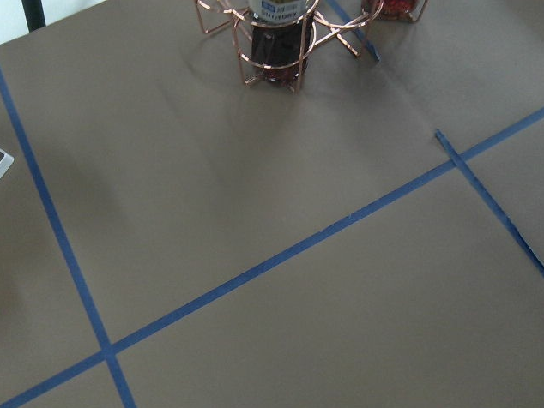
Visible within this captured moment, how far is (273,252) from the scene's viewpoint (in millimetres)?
396

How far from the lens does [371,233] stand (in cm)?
40.0

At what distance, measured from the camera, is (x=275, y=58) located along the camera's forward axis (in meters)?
0.409

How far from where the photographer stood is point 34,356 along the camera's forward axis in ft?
1.218

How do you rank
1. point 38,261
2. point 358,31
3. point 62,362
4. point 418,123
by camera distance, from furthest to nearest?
point 358,31 → point 418,123 → point 38,261 → point 62,362

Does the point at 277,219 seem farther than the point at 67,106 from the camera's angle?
No

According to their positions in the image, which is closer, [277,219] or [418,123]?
[277,219]

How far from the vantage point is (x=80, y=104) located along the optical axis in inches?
17.87

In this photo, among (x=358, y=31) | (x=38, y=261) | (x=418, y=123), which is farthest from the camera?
(x=358, y=31)

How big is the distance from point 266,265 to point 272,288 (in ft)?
0.076

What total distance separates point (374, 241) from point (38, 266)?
13.24 inches

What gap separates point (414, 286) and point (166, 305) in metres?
0.240

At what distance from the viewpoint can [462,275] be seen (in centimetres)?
38.4

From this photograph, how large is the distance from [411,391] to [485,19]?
0.428 metres

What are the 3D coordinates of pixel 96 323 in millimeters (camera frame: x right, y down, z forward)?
(-167, 114, 379)

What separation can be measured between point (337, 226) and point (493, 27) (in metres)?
0.312

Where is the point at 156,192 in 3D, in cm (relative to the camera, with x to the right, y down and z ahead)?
(-12.1, -1.2, 41.9)

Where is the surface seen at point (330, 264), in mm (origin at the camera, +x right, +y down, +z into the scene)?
(58, 59, 391)

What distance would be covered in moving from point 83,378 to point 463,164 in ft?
1.410

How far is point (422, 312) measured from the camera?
1.229ft

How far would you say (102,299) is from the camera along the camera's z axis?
387mm

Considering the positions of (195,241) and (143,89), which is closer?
(195,241)

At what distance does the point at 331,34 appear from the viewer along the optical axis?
47.1 centimetres
